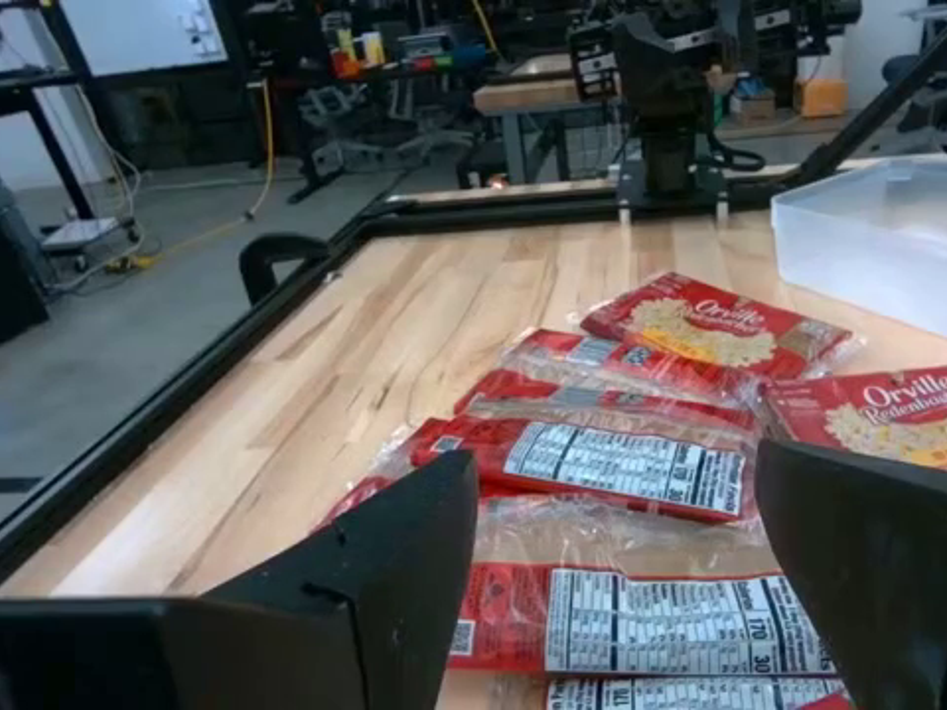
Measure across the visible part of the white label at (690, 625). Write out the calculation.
True size ≈ 3.4 cm
Endpoints: (689, 673), (691, 582)
Apparent size = sqrt((691 - 689)^2 + (673 - 582)^2) = 91 px
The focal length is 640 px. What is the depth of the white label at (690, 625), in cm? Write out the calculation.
Depth = focal length * true size / apparent size = 640 * 3.4 / 91 = 23.9 cm
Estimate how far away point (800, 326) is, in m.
0.446
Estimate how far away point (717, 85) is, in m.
0.605
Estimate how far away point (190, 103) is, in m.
3.931
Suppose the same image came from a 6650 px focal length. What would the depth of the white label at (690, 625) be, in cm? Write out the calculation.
Depth = focal length * true size / apparent size = 6650 * 3.4 / 91 = 248.5 cm
